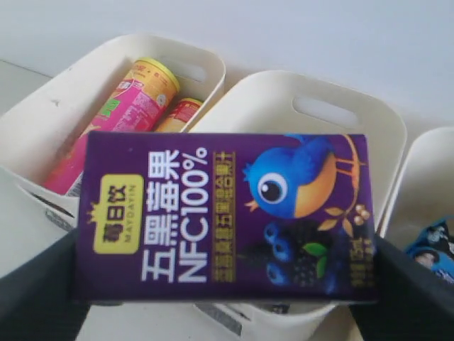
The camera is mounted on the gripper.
From the image, the width of the dark purple carton is estimated at 4 cm.
